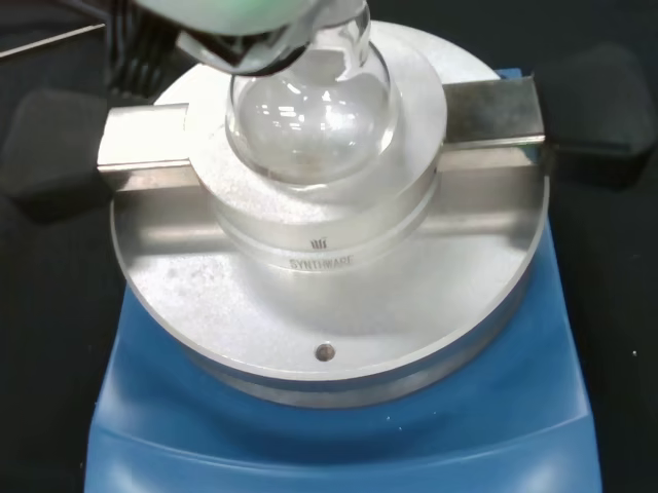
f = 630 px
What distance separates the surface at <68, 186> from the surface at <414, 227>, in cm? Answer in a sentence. The straight-line distance between the surface at <68, 186> and the surface at <414, 227> is 10.6cm.
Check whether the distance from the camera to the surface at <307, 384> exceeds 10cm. yes
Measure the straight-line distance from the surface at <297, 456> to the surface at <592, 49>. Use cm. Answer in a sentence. The distance separating the surface at <297, 456> and the surface at <592, 49> is roughly 15.4cm.
